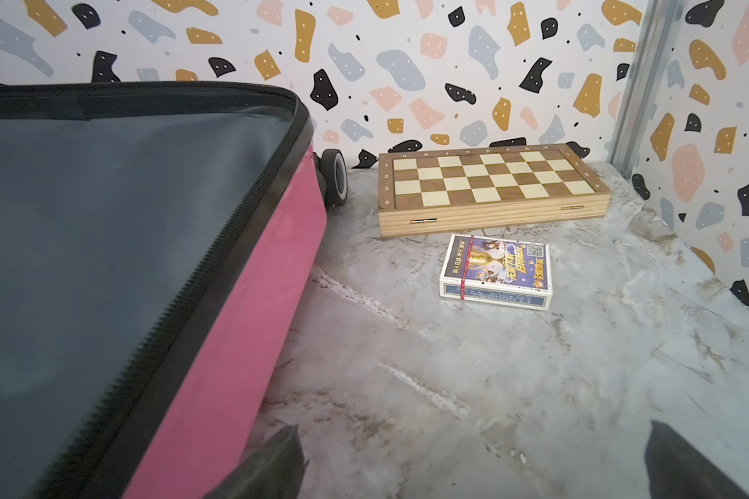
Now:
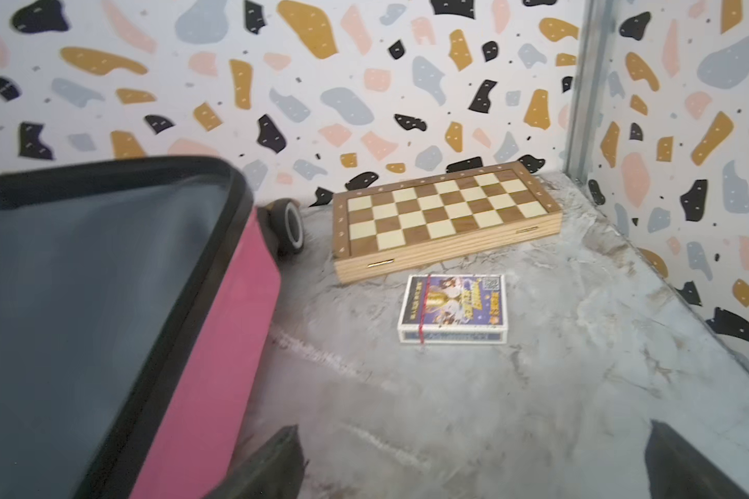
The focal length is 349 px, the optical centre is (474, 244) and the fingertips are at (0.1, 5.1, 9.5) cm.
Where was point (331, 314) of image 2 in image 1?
[371, 262]
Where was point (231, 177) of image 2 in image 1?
[296, 108]
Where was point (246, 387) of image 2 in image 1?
[288, 316]
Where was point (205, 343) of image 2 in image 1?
[252, 270]
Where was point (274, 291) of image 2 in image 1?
[321, 230]
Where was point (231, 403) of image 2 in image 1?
[273, 329]
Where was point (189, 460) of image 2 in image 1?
[231, 377]
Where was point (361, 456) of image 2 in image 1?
[397, 394]
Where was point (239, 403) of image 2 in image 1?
[280, 330]
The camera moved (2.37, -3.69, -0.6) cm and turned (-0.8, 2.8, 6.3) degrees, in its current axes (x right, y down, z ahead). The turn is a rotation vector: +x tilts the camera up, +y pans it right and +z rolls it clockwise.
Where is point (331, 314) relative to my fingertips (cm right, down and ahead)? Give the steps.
In image 1: (371, 262)
Lens distortion: small, but non-square pixels can throw off triangulation
Estimated depth ~ 31.5 cm
Right of the camera ~ -13.0 cm
Down from the camera ~ 5.9 cm
From the fingertips = (right, down, depth) - fingertips = (-13.0, 5.9, 31.5) - (0.1, 5.1, 9.5) = (-13.1, 0.8, 22.0) cm
Would the fingertips close on that exact spot? no
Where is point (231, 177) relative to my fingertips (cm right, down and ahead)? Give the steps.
In image 1: (296, 108)
Lens distortion: small, but non-square pixels can throw off triangulation
Estimated depth ~ 24.7 cm
Right of the camera ~ -17.2 cm
Down from the camera ~ -4.5 cm
From the fingertips = (right, down, depth) - fingertips = (-17.2, -4.5, 24.7) - (0.1, 5.1, 9.5) = (-17.3, -9.6, 15.2) cm
Would the fingertips close on that exact spot? no
